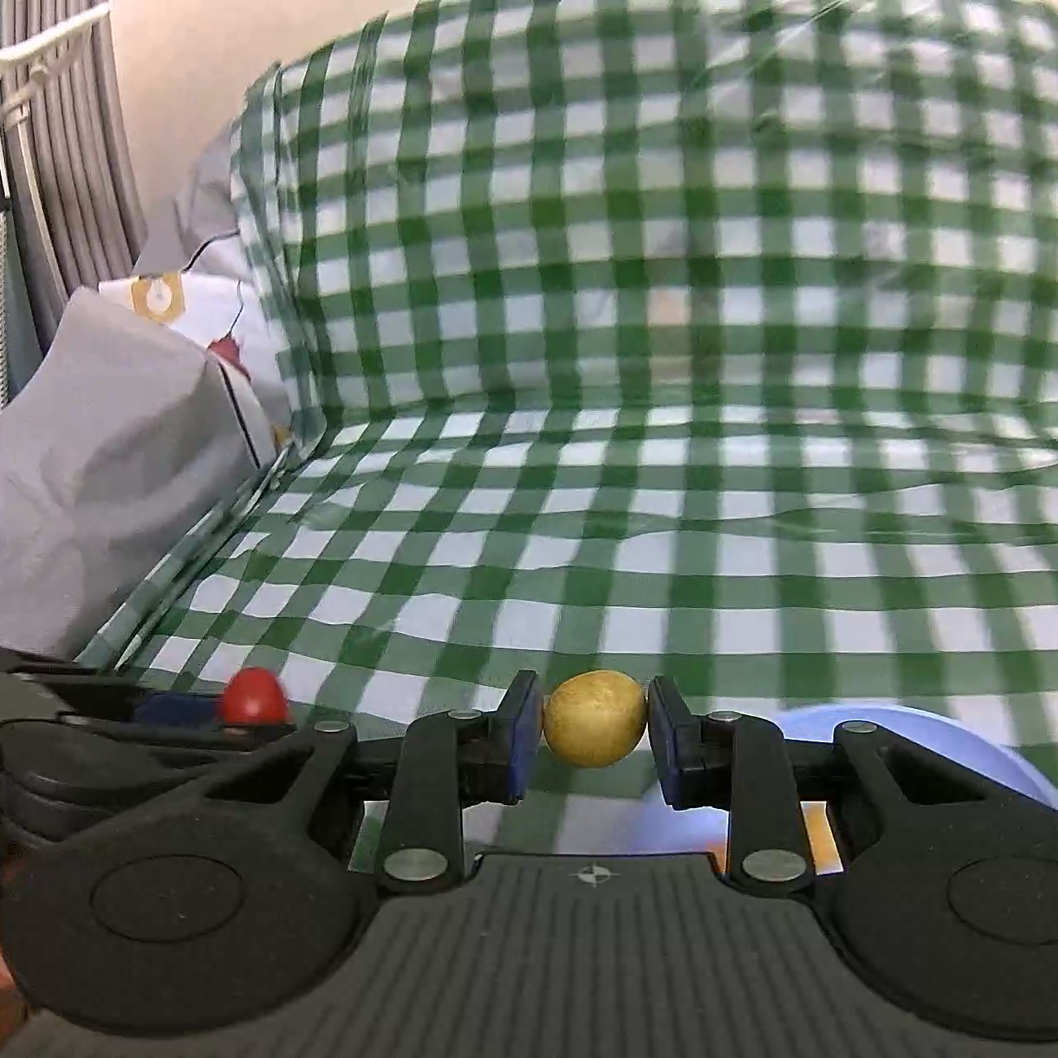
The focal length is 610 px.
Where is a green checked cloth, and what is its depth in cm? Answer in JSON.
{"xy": [780, 354], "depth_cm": 49.0}
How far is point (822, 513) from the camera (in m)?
0.391
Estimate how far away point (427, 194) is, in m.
0.462
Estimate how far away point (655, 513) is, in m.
0.414
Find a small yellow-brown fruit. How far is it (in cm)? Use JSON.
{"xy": [594, 718], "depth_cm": 13.6}
